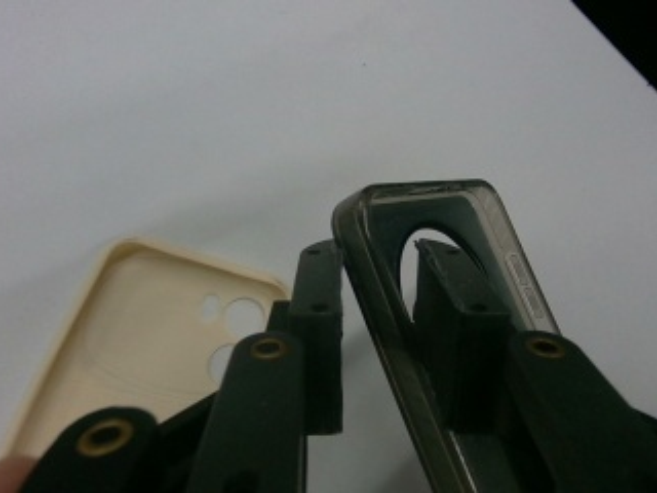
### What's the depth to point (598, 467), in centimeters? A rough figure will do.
Maybe 5 cm.

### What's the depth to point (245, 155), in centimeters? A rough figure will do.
Maybe 23 cm.

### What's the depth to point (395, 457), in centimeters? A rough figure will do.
Maybe 19 cm.

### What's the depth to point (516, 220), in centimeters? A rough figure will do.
Maybe 26 cm.

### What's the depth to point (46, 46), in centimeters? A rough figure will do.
Maybe 22 cm.

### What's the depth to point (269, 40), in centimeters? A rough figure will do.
Maybe 26 cm.

